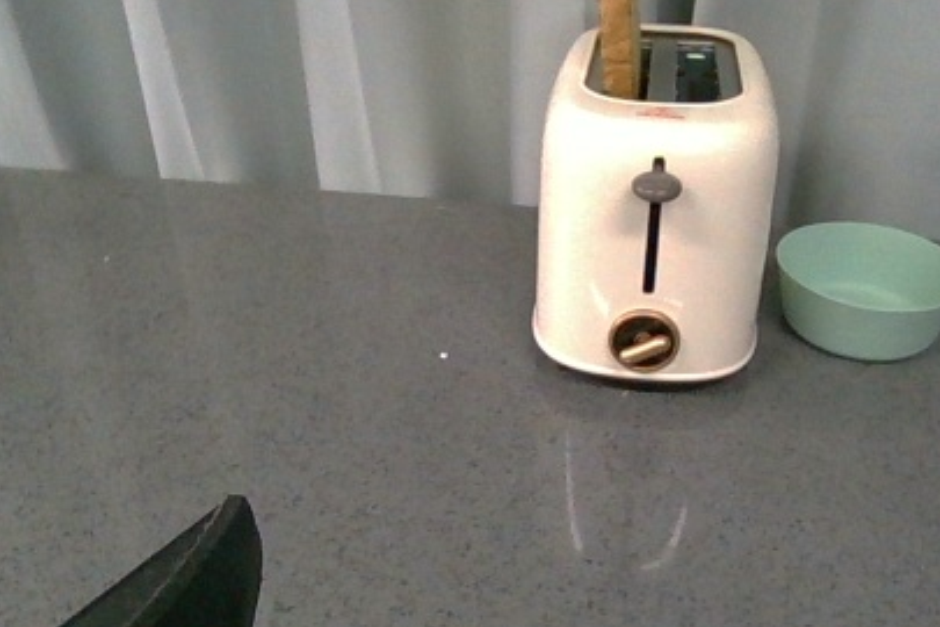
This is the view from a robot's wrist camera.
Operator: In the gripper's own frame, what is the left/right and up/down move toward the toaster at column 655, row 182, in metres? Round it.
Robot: right by 0.05 m / down by 0.09 m
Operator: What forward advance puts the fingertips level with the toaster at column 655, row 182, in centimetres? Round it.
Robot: around 35 cm
